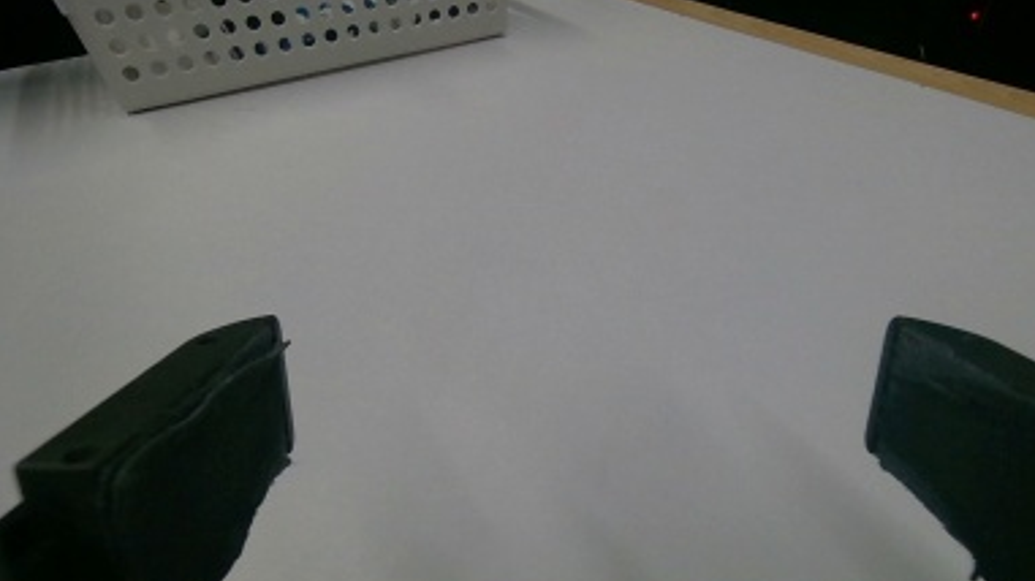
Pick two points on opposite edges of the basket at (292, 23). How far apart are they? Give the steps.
True size ≈ 23.6 cm
Opposite edges: (82, 42), (471, 42)
Apparent size = 471 - 82 = 389 px
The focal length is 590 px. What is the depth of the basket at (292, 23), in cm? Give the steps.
Depth = focal length × true size / apparent size = 590 × 23.6 / 389 = 35.8 cm
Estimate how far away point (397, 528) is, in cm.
14.2
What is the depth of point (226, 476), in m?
0.070
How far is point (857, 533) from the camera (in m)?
0.133
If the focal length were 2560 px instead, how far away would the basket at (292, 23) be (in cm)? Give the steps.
Depth = focal length × true size / apparent size = 2560 × 23.6 / 389 = 155.3 cm
